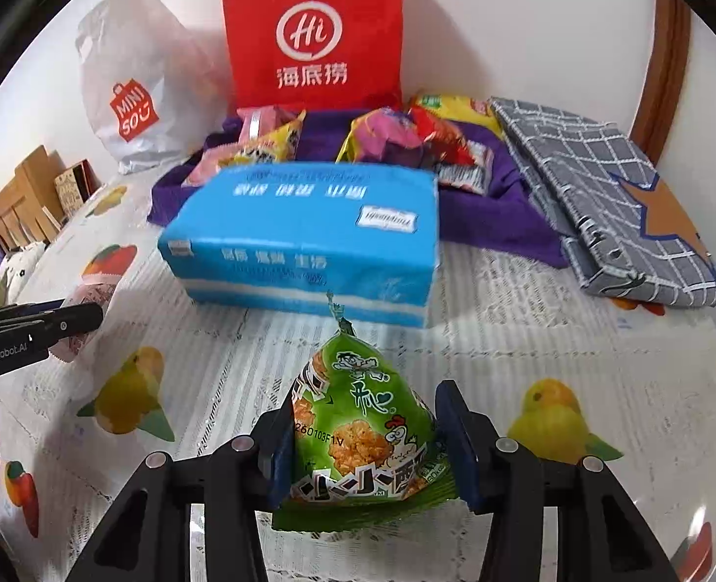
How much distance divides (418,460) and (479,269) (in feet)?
0.492

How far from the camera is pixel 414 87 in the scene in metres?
0.401

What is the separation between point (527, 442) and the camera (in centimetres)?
11.9

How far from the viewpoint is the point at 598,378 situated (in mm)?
137

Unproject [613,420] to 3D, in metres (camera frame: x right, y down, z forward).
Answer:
(0.149, 0.073, 0.118)

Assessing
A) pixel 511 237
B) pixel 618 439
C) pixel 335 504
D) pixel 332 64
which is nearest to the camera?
pixel 335 504

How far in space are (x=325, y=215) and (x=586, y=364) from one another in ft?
0.577

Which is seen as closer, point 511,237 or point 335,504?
point 335,504

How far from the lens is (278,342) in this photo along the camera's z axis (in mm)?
166

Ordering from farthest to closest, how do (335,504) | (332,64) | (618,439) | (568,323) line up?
(332,64) > (568,323) > (618,439) > (335,504)

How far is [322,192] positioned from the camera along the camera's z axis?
155 millimetres

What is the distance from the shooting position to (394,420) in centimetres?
8.2

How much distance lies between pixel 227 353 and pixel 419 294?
111mm

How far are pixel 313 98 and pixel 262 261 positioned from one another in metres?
0.308

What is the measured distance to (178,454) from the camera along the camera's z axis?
118 mm

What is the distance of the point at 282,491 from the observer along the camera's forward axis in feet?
0.217

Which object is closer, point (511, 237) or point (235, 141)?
point (511, 237)

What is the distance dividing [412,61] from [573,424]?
19.63 inches

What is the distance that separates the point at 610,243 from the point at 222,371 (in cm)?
27.5

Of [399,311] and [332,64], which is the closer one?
[399,311]

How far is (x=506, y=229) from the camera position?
198mm

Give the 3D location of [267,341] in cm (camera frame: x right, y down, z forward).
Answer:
(-5.2, 2.8, 16.6)

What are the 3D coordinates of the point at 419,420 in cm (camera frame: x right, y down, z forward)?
(1.9, 4.0, 8.7)
